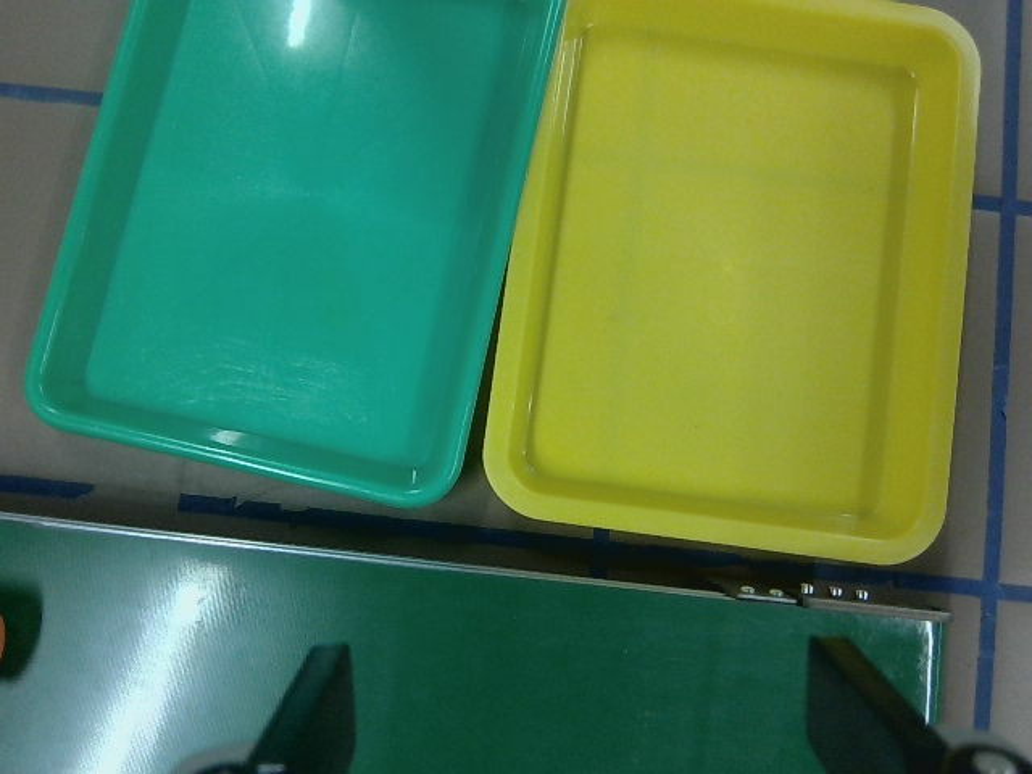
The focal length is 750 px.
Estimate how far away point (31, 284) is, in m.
0.446
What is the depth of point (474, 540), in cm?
44.0
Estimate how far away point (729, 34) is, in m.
0.462
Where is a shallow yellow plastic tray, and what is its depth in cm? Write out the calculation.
Position in the image: (729, 347)
Edge pixels: (516, 239), (961, 291)
Size in pixels = sqrt((961 - 516)^2 + (291 - 239)^2) = 448 px
Real size: about 25.6 cm
Distance from the camera = focal length * real size / size in pixels = 750 * 25.6 / 448 = 42.9 cm
